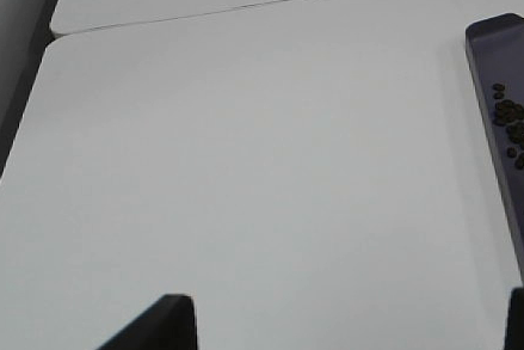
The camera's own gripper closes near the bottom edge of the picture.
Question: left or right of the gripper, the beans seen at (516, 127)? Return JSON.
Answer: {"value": "right"}

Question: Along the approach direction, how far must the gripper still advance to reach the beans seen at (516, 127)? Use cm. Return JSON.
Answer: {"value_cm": 36.3}

